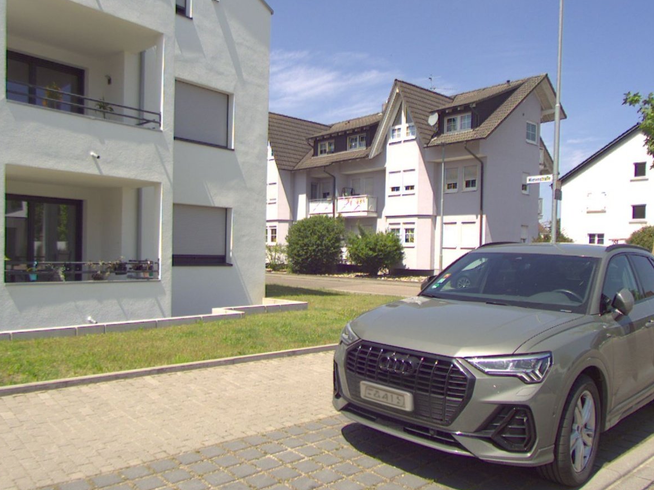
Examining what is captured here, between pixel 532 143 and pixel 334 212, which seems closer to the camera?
pixel 532 143

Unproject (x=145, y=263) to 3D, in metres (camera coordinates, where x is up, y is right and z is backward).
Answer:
(-0.35, -3.63, -10.81)

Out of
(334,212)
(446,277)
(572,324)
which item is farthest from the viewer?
(334,212)

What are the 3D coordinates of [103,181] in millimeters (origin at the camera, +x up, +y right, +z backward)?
(1249, -4573, -11073)

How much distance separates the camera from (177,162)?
1287 centimetres

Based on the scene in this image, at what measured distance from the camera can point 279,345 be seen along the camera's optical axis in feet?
25.5

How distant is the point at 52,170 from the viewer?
9546mm

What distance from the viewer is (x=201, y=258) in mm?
13747

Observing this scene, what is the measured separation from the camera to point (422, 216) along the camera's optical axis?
3061 centimetres

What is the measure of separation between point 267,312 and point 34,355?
6.51m

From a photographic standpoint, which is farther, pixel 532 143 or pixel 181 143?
pixel 532 143

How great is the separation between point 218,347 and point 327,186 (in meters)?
30.1

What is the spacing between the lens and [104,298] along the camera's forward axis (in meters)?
9.94

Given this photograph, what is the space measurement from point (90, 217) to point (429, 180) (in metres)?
21.4

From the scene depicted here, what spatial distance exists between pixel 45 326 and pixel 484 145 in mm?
23837

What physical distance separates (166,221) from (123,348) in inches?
155

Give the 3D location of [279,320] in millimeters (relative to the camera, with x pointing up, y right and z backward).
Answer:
(-1388, -907, -10458)

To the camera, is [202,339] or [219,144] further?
[219,144]

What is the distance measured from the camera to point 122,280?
401 inches

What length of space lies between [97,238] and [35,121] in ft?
12.8

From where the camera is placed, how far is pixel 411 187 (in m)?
31.0

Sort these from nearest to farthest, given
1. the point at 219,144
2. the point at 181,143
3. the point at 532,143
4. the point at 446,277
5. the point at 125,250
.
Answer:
the point at 446,277
the point at 125,250
the point at 181,143
the point at 219,144
the point at 532,143

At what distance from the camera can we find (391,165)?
31.9 m
